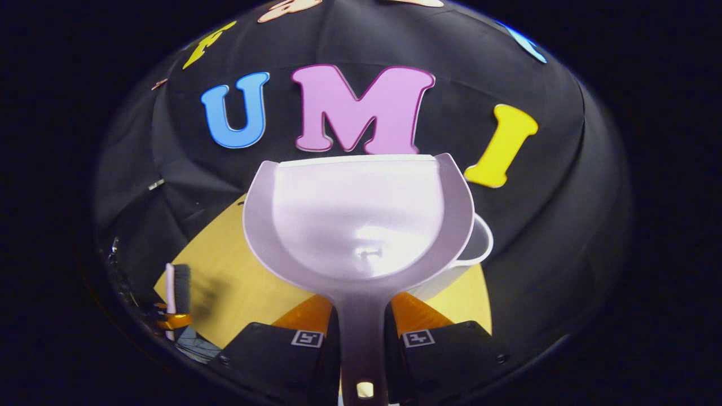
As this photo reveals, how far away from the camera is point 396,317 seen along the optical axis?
3.55 inches

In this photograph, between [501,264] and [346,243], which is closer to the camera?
[346,243]

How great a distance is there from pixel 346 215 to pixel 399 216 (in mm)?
51

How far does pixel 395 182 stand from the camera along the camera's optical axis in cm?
17.8

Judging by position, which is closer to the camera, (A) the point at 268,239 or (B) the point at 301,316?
(B) the point at 301,316

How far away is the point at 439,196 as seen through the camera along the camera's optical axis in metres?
0.171

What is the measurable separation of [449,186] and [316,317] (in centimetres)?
16.9

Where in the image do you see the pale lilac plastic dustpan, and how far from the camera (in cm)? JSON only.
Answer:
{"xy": [358, 225], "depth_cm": 17.2}

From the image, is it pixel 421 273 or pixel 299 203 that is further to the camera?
pixel 299 203

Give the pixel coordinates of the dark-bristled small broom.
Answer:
(177, 293)

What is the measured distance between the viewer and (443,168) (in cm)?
17.2

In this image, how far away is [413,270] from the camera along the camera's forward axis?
0.463ft

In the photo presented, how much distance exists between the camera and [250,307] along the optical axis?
29.8 centimetres

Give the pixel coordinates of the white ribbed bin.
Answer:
(471,254)

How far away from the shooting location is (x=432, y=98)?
7.93 inches

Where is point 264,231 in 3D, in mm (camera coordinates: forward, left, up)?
(150, 91, -25)

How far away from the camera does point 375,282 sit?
0.464 ft

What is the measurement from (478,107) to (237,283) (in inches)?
25.81

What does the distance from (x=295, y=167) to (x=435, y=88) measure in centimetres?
22.9

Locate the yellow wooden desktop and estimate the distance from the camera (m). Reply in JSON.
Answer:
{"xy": [225, 265], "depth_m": 0.381}

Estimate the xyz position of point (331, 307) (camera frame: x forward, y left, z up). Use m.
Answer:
(0.106, 0.021, -0.078)
